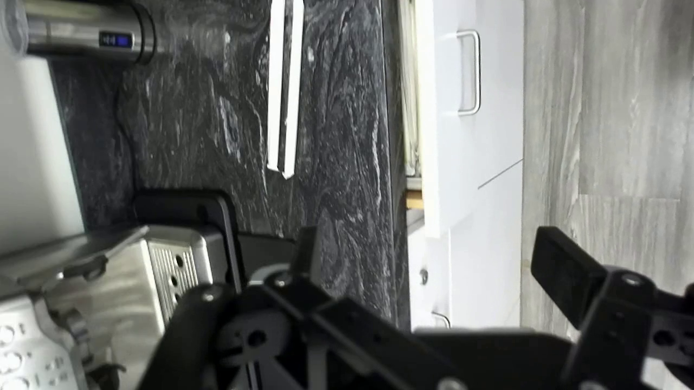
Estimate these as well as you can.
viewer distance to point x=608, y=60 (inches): 41
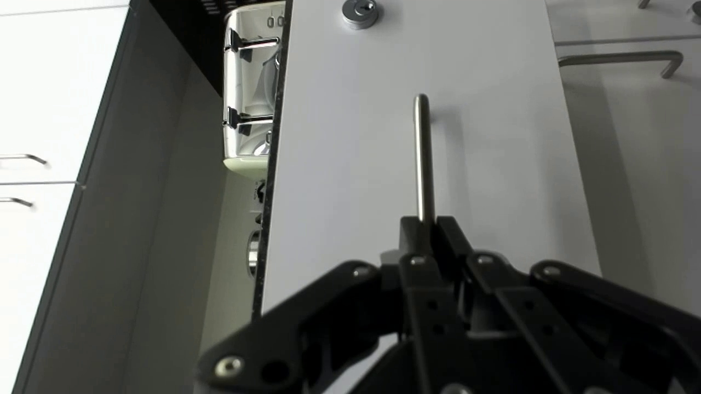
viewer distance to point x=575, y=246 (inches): 7
